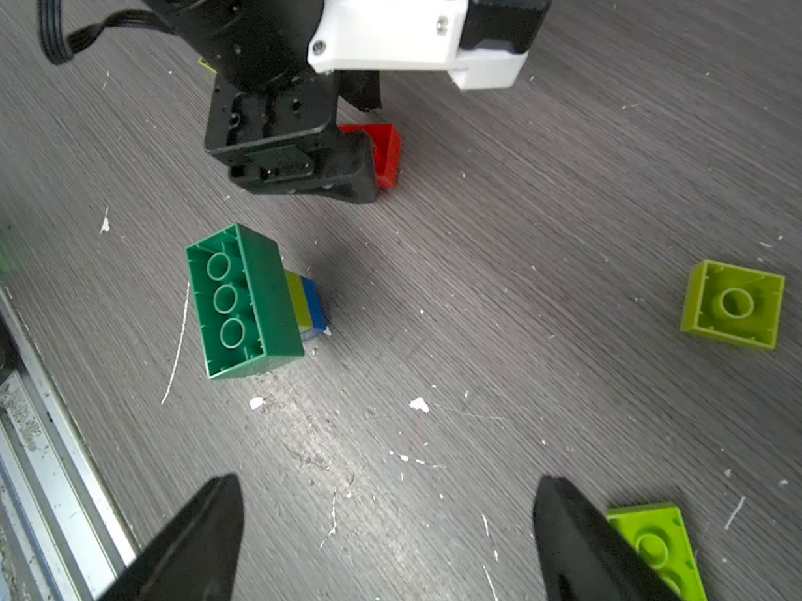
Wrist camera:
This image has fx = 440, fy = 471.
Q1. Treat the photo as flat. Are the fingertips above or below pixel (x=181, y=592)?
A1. Above

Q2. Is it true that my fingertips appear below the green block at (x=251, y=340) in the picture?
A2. Yes

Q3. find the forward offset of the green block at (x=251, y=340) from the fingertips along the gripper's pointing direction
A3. ~10.4 cm

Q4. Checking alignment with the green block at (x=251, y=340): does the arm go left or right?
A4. Left

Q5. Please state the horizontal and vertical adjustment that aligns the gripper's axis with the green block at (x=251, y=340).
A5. 7.1 cm to the left / 4.1 cm down

